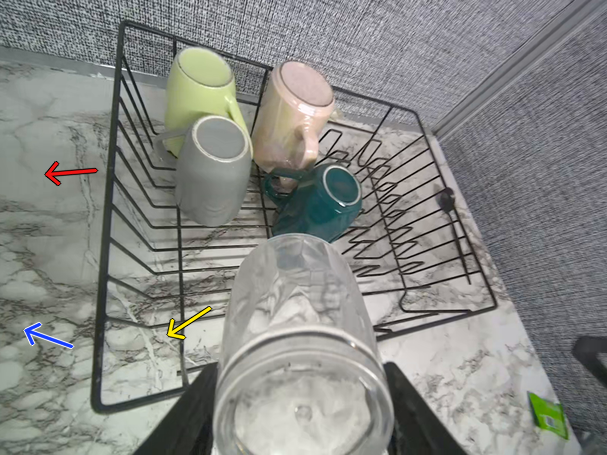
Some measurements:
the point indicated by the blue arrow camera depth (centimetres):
21.5
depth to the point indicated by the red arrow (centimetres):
26.5
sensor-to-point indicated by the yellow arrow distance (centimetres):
26.3
